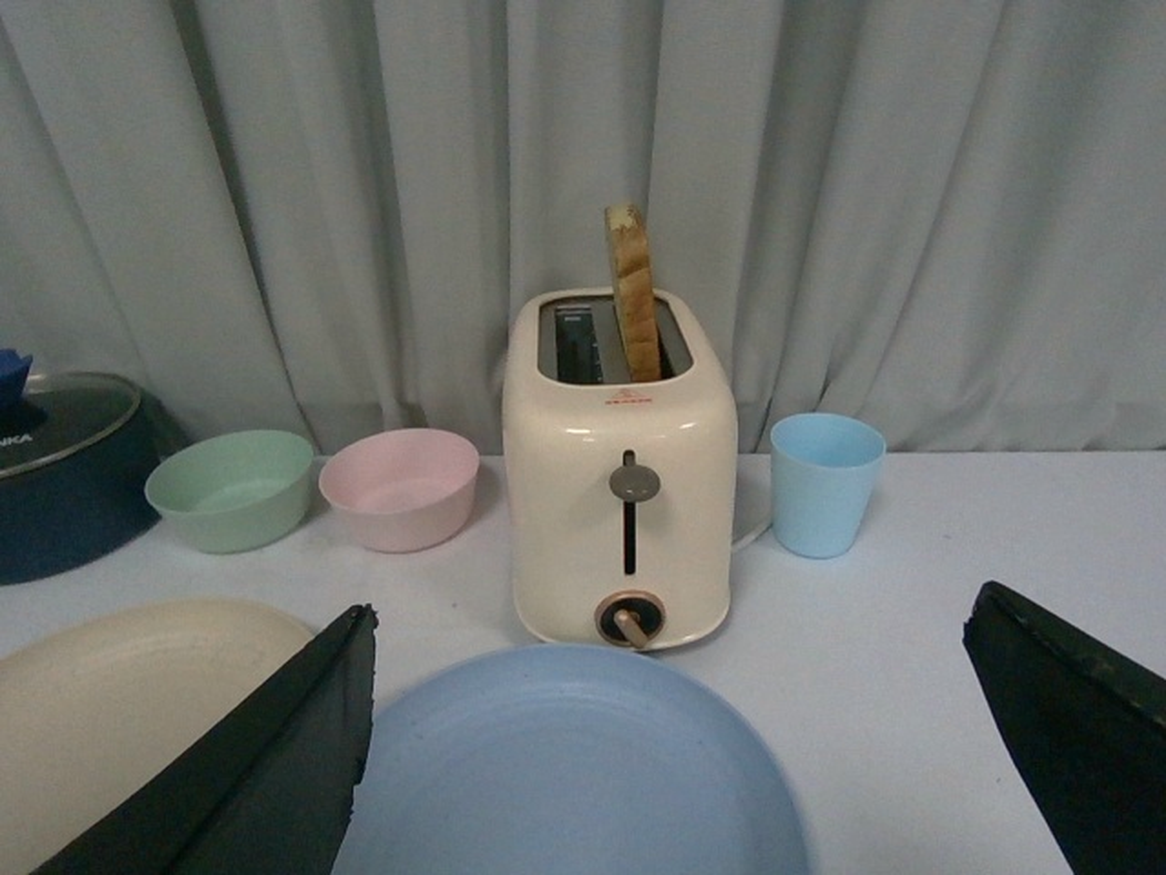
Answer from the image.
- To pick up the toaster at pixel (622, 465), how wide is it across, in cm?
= 12.1
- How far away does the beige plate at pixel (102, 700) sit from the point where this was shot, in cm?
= 40.3
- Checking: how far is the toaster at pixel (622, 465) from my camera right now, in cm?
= 35.2
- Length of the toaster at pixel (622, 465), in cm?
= 18.6
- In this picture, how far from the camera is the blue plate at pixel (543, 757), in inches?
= 14.5
